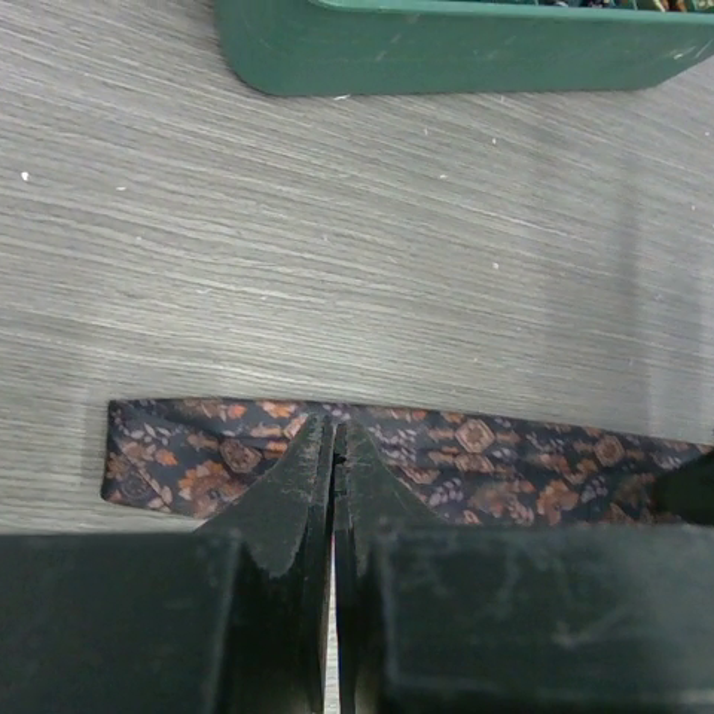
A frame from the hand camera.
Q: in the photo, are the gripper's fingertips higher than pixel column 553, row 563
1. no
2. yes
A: 2
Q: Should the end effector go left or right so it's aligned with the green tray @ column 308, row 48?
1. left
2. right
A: 1
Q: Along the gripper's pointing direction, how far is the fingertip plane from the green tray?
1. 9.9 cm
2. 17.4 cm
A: 2
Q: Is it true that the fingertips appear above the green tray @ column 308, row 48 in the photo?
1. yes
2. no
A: 2
